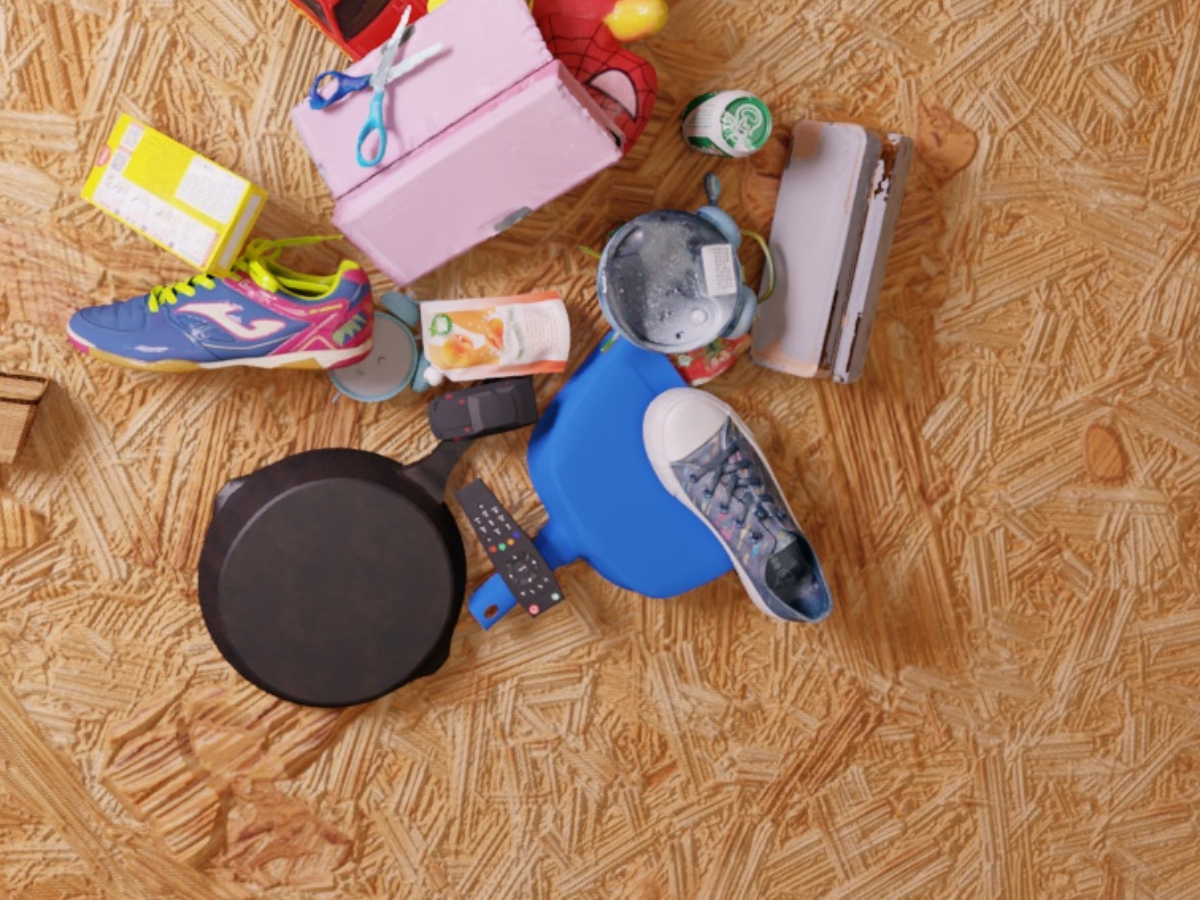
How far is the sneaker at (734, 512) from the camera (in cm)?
120.5
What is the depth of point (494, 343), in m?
1.180
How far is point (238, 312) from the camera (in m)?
1.095
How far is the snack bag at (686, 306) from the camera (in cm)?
123.6
